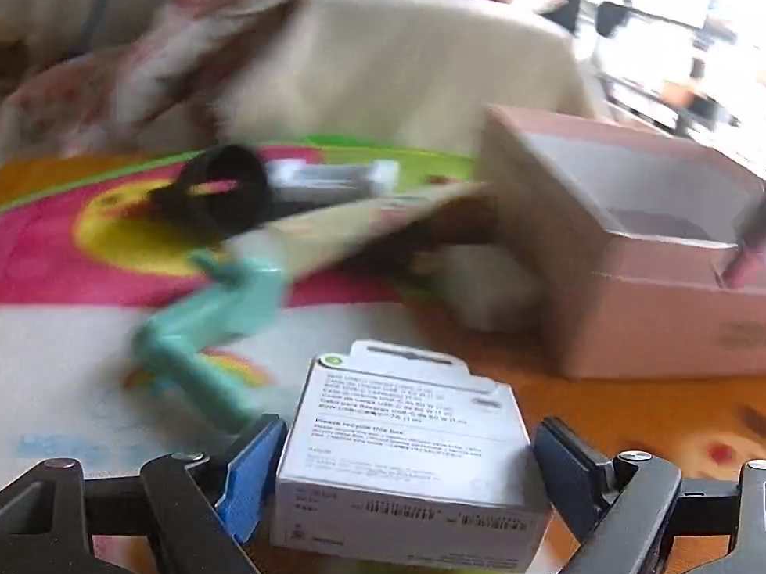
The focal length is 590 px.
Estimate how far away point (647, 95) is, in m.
2.26
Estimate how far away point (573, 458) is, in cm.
11.1
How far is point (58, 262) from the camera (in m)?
0.24
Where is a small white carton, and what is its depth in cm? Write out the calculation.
Position in the image: (408, 460)
Opposite edges: (288, 436), (541, 480)
Size in pixels = sqrt((541 - 288)^2 + (480 - 436)^2) = 257 px
Real size: about 5.6 cm
Depth = focal length * real size / size in pixels = 590 * 5.6 / 257 = 12.9 cm
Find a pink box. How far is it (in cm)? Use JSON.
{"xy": [647, 301], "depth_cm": 22.3}
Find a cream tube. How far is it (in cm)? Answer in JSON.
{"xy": [303, 245], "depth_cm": 24.8}
